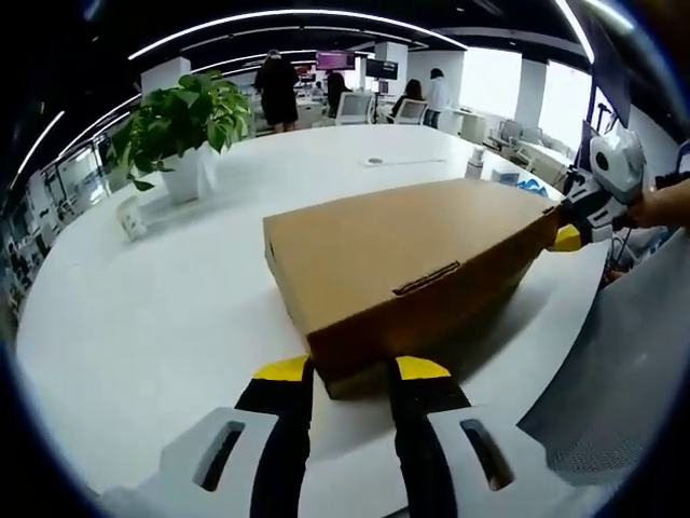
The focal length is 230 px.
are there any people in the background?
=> yes, there are a few people at the back of the room.
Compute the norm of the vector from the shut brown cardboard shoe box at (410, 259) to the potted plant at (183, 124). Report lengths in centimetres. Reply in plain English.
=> Between the shut brown cardboard shoe box at (410, 259) and the potted plant at (183, 124), the distance is 47.5 cm.
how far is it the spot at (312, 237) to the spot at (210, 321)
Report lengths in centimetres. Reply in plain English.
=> The distance of the spot at (312, 237) from the spot at (210, 321) is about 17.7 cm.
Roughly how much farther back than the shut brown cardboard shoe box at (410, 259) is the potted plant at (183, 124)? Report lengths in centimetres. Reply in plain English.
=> With the shut brown cardboard shoe box at (410, 259) set to zero depth, the potted plant at (183, 124) sits at 17.5 cm.
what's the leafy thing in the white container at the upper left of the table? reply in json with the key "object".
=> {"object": "potted plant"}
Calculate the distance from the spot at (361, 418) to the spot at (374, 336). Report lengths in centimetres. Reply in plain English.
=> The Euclidean distance from the spot at (361, 418) to the spot at (374, 336) measures 11.7 cm.
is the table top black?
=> no, the table top is white.
